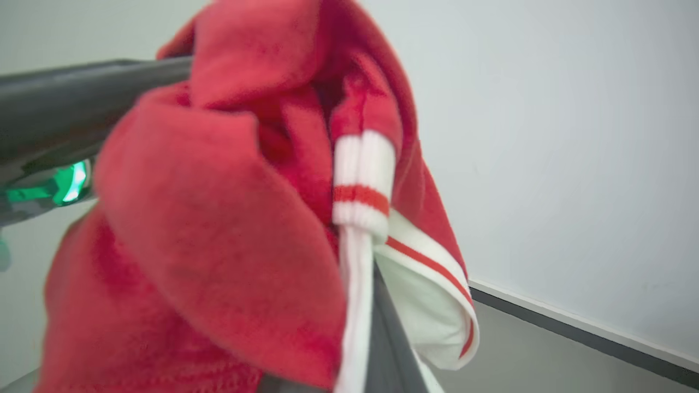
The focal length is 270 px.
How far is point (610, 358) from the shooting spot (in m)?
0.54

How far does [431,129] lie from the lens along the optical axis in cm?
64.3

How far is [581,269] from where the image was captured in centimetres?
54.7

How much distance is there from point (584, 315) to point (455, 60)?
0.63m

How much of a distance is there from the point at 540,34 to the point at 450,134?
23.4cm

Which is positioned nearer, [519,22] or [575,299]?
[519,22]

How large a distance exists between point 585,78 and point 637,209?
0.25 m

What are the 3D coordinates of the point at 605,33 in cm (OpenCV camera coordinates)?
(40.1, -28.9, 38.8)

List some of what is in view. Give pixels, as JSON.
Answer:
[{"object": "white cuff", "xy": [362, 180]}]

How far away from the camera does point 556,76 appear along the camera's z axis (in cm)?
45.1

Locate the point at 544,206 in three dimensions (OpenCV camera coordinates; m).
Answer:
(0.408, -0.024, 0.549)

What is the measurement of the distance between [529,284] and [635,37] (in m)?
0.51

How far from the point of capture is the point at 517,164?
55.1 centimetres

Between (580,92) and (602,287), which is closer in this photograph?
(580,92)

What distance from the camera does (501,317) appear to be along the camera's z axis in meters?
0.67

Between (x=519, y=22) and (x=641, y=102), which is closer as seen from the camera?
(x=641, y=102)

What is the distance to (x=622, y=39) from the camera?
0.38m

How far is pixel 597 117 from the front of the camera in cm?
43.7
